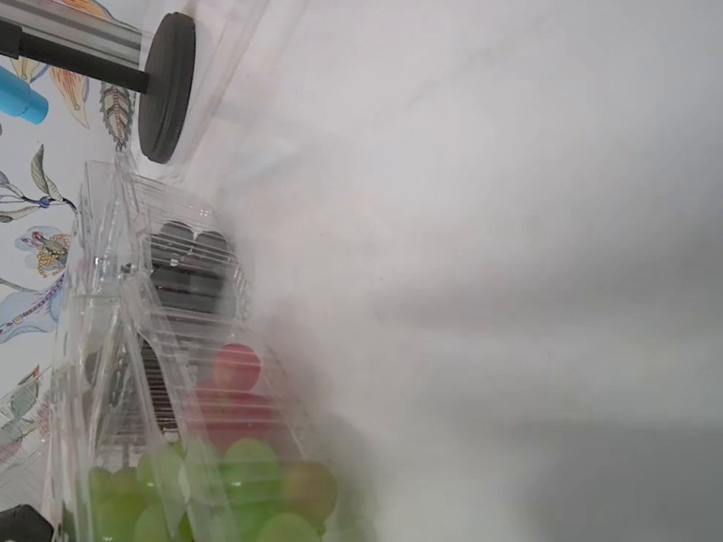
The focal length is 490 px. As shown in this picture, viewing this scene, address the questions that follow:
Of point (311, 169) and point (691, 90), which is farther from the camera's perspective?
point (311, 169)

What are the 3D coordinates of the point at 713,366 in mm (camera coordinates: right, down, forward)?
(53, 14, 84)

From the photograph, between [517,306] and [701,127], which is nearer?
[701,127]

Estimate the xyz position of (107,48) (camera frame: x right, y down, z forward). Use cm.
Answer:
(-32.1, -26.0, 60.3)

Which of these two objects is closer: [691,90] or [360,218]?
[691,90]

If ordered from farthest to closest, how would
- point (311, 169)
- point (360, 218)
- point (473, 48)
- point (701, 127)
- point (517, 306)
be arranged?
point (311, 169)
point (360, 218)
point (473, 48)
point (517, 306)
point (701, 127)

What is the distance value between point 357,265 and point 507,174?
5.7 cm

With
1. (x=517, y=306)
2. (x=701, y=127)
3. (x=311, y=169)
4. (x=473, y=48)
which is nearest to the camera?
(x=701, y=127)

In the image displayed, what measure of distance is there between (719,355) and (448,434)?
2.26 inches

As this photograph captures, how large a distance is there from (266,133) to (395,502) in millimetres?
167

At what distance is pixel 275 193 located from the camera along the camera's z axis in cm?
21.8

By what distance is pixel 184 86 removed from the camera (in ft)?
1.179

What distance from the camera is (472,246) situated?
0.125m

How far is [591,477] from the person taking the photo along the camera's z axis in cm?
9.6

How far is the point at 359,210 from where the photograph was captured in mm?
165

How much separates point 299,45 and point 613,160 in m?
0.156

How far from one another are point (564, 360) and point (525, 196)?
0.034 metres

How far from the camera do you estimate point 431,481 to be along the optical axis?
12.5 centimetres

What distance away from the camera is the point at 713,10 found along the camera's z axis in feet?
0.305

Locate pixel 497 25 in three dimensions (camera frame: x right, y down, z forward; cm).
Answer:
(3.1, -5.4, 12.9)

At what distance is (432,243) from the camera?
13.5cm

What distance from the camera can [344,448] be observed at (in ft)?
0.505
